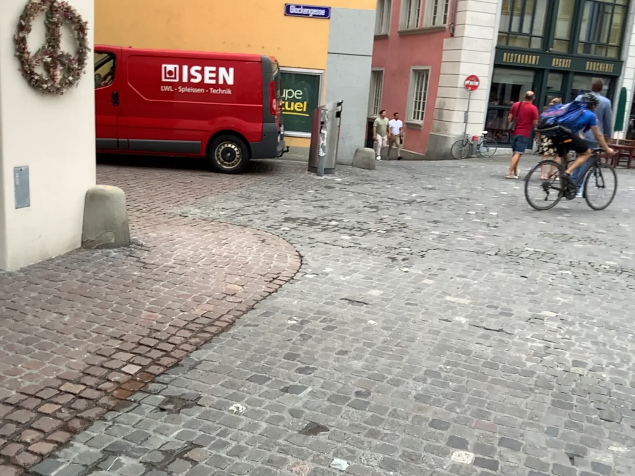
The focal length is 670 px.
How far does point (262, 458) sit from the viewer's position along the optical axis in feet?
8.75

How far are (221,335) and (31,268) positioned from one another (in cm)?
178

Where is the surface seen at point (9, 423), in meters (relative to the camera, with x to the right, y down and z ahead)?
(-1.31, 0.79, 2.84)

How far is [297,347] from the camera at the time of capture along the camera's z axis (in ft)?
12.6

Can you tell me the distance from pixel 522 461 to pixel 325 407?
0.89m

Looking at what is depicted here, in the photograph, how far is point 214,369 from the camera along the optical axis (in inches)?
138

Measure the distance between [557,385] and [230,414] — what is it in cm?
169

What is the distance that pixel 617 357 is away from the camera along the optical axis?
3911 mm

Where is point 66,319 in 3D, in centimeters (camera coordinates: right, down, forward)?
(-150, 48, 399)

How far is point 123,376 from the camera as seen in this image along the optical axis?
3325mm

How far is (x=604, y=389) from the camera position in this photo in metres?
3.46

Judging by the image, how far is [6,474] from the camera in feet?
8.15

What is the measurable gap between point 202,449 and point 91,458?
1.41ft

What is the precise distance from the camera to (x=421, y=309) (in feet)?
15.0

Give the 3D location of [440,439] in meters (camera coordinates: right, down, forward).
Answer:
(0.52, 0.86, 2.87)

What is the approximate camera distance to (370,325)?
422 cm
